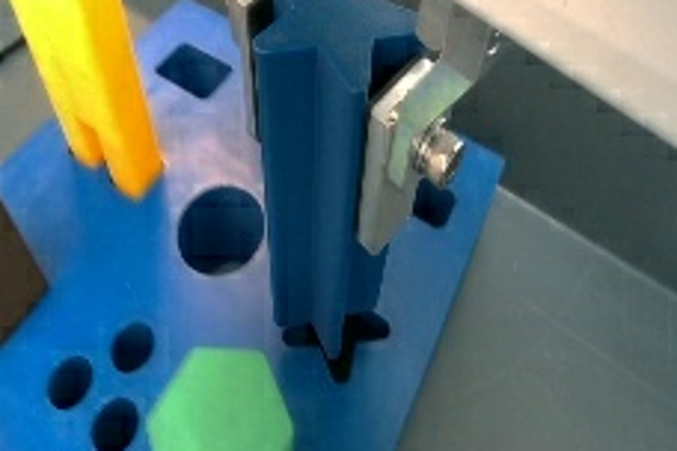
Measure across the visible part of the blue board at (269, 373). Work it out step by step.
Physical span: about 17.6 cm
Endpoints: (37, 256), (397, 438)
Span in pixels = sqrt((397 - 37)^2 + (438 - 256)^2) = 403 px
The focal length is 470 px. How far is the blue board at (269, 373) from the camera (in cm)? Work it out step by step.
Depth = focal length * physical span / span in pixels = 470 * 17.6 / 403 = 20.5 cm
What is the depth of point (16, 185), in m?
0.240
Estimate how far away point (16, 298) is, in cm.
19.7
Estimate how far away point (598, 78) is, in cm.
6.5
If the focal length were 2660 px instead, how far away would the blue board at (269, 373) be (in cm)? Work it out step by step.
Depth = focal length * physical span / span in pixels = 2660 * 17.6 / 403 = 116.2 cm
